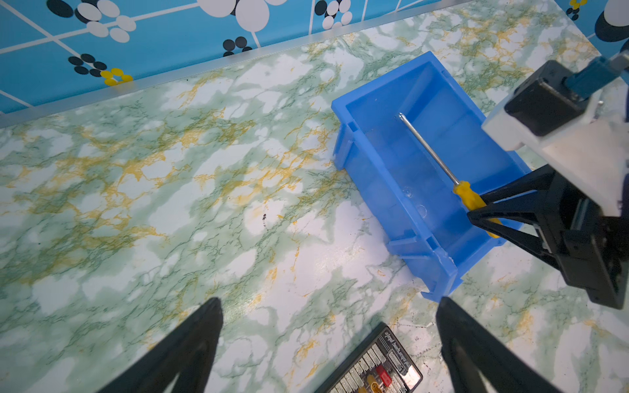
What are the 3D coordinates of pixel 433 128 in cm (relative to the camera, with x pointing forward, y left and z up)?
(32.2, -16.6, 8.1)

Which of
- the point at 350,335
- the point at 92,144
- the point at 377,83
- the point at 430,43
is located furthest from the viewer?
the point at 430,43

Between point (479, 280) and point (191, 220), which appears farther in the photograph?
point (479, 280)

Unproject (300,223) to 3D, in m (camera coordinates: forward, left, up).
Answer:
(0.310, 0.028, -0.047)

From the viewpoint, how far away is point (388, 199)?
255mm

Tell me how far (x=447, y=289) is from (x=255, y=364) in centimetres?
23.3

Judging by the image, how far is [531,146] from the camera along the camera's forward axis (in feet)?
0.488

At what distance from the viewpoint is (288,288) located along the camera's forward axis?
28.7 centimetres

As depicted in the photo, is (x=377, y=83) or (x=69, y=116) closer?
(x=377, y=83)

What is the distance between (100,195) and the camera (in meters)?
0.288

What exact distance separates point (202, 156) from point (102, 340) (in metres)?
0.228

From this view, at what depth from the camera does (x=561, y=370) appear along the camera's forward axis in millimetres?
299

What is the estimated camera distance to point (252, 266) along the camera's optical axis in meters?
0.288

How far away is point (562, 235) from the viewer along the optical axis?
156mm

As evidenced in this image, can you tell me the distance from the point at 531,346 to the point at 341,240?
0.295m

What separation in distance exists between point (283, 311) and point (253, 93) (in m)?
0.308

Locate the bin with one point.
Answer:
(371, 170)

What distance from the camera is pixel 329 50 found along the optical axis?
0.405m
